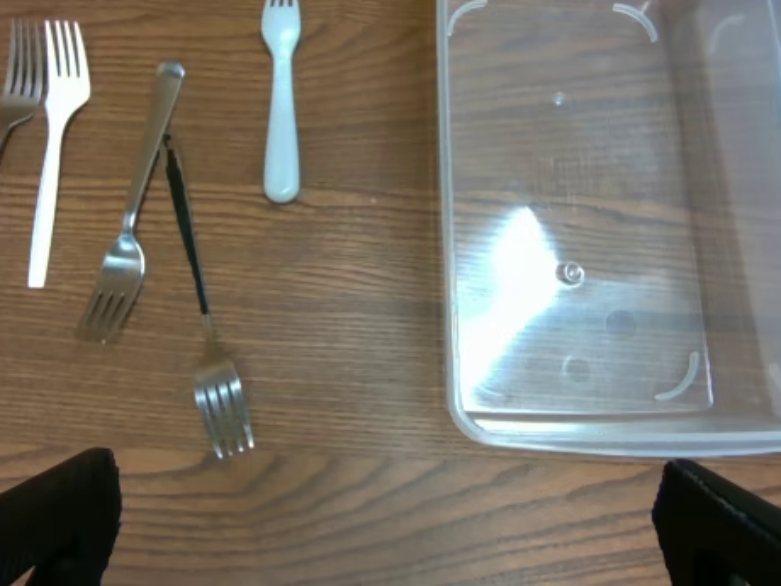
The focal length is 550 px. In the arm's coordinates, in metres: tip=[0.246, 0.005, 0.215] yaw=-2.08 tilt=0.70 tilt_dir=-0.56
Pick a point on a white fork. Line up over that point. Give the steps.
White fork: at (67, 58)
Spot straight below the gripper: (369, 438)
Error right in the picture: about -0.204 m
Error up in the picture: about 0.236 m
Picture right, in the arm's axes = (cos(yaw), sin(yaw)) = (cos(-2.08), sin(-2.08)) = (-0.487, -0.873)
Picture up, in the arm's axes = (-sin(yaw), cos(yaw)) = (0.873, -0.487)
Move = error right * picture right + error up * picture up = -0.204 * (-0.487, -0.873) + 0.236 * (0.873, -0.487) = (0.305, 0.063) m
Target = tip + move = (0.246, 0.005) + (0.305, 0.063) = (0.551, 0.068) m
Length of the move = sqrt(0.305^2 + 0.063^2) = 0.311 m
Lined up before the move (within 0.02 m)? 0.311 >= 0.02, so no
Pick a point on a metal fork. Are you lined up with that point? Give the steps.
Metal fork: at (21, 95)
Spot straight below the gripper: (369, 438)
Error right in the picture: about -0.228 m
Error up in the picture: about 0.208 m
Picture right, in the arm's axes = (cos(yaw), sin(yaw)) = (cos(-2.08), sin(-2.08)) = (-0.487, -0.873)
Picture up, in the arm's axes = (-sin(yaw), cos(yaw)) = (0.873, -0.487)
Move = error right * picture right + error up * picture up = -0.228 * (-0.487, -0.873) + 0.208 * (0.873, -0.487) = (0.293, 0.098) m
Target = tip + move = (0.246, 0.005) + (0.293, 0.098) = (0.539, 0.103) m
Length of the move = sqrt(0.293^2 + 0.098^2) = 0.309 m
Lined up (within 0.02 m)? 0.309 >= 0.02, so no
